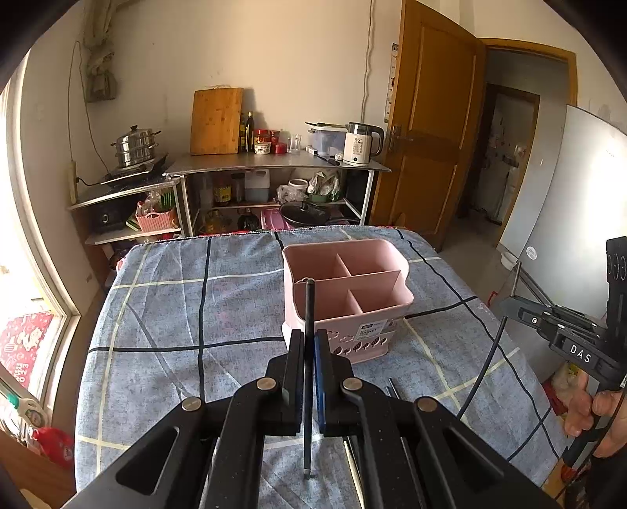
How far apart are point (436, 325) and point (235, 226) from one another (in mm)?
1511

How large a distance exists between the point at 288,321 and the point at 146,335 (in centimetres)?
23.3

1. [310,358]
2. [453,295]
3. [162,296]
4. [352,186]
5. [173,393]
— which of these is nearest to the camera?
[310,358]

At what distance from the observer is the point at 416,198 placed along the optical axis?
1538mm

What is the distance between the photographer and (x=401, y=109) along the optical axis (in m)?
1.103

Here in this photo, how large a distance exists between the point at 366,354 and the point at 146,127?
1.720 meters

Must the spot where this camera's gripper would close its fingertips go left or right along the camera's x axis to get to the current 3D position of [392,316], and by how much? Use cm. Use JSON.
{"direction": "right", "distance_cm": 10.0}

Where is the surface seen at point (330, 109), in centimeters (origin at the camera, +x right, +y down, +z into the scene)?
(13.0, -110.7, 133.6)

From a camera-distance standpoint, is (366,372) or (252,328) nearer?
(366,372)

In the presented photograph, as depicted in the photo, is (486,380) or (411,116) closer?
(486,380)

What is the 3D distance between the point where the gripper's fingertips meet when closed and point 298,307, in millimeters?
127

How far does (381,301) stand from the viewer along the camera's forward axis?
32.3cm

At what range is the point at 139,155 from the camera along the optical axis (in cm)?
92.9

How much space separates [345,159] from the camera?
3.949 feet

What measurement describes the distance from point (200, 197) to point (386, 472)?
5.170 feet

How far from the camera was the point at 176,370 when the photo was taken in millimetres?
277

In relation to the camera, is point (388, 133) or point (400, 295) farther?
point (388, 133)

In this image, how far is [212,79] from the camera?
3.357 ft

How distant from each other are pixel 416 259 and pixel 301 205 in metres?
0.995

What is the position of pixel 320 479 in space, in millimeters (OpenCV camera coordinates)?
(11, 225, 193)

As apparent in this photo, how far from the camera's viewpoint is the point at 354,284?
0.948 ft

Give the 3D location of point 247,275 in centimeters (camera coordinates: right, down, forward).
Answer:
(-12.1, 0.2, 44.8)

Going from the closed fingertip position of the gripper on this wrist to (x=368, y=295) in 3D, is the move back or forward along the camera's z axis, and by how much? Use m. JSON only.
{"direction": "forward", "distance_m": 0.177}

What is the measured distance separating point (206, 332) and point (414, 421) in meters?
0.336

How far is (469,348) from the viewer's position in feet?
1.121

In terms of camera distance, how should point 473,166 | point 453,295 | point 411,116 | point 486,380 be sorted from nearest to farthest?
1. point 486,380
2. point 453,295
3. point 411,116
4. point 473,166

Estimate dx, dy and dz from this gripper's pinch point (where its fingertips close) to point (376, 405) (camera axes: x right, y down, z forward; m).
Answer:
(0.021, 0.007, -0.064)
